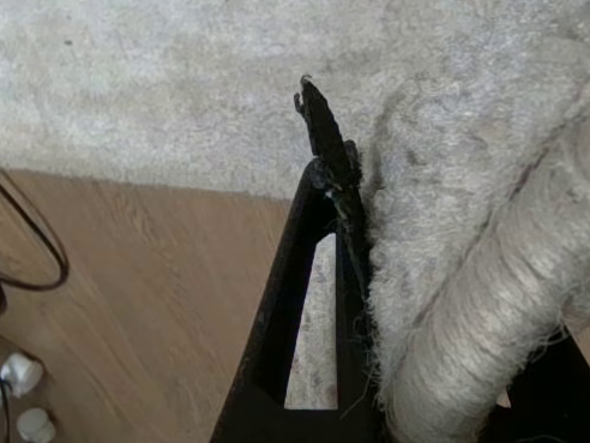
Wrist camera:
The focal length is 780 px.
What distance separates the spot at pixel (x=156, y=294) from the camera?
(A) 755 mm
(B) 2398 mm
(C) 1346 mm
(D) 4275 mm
(A) 755 mm
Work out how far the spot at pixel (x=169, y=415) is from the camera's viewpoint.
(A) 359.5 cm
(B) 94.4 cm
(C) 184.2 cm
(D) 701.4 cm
(B) 94.4 cm
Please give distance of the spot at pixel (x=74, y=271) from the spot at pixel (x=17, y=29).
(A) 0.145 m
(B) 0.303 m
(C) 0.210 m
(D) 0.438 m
(B) 0.303 m
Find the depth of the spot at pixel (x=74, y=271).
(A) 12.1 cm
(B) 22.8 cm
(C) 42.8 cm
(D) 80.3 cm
(D) 80.3 cm
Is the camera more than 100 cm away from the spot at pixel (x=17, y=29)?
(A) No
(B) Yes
(A) No
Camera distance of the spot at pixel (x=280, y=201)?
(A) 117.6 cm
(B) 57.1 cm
(B) 57.1 cm
